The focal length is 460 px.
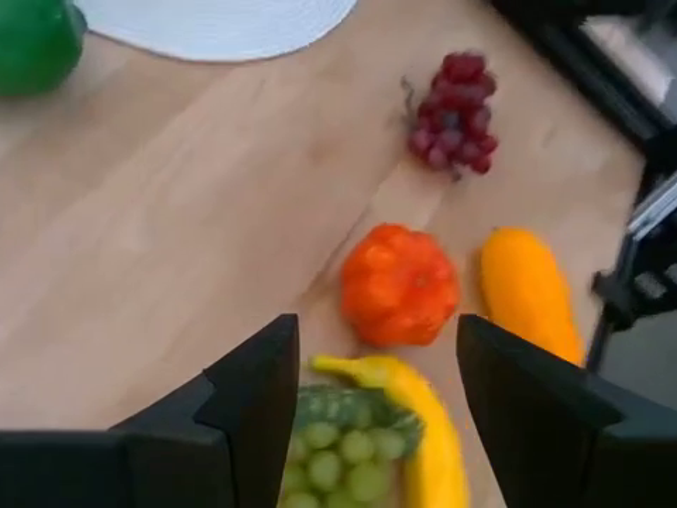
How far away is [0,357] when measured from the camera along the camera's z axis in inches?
8.82

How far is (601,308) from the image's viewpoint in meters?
0.419

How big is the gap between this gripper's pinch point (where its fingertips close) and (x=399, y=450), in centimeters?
16.6

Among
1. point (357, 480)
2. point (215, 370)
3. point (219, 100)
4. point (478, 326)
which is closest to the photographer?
point (215, 370)

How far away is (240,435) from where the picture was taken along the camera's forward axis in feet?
0.208

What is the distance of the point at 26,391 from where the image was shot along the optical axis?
224mm

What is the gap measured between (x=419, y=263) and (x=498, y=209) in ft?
0.526

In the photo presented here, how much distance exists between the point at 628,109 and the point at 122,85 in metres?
0.517

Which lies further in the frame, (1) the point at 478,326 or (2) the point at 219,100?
(2) the point at 219,100

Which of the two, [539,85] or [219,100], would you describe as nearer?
[219,100]

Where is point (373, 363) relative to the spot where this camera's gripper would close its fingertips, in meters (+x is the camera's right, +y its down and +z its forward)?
(0.013, 0.048, 0.175)

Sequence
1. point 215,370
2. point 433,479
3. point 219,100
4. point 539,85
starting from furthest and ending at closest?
point 539,85 > point 219,100 > point 433,479 > point 215,370

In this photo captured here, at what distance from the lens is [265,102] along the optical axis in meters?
0.336

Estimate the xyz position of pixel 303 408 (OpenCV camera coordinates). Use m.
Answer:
(-0.018, 0.082, 0.241)

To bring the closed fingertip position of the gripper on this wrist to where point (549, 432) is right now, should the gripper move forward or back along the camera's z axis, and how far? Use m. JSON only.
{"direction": "back", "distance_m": 0.042}

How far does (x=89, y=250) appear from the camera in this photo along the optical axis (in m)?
0.256

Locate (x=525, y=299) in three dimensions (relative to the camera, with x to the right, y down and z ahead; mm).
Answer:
(133, 33, 325)

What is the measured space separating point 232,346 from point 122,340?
0.061 meters

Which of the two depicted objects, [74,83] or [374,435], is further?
[74,83]

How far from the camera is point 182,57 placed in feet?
1.038

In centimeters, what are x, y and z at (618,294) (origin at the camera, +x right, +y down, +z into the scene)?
(26.0, 3.7, 42.4)

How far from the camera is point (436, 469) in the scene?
0.267 m

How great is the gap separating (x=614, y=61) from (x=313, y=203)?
1.421ft

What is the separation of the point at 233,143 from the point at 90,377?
0.171 metres

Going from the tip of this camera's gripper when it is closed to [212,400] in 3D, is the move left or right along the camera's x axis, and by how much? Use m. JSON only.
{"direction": "left", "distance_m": 0.027}

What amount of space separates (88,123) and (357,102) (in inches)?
7.81

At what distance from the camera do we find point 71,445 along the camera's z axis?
3.4 cm
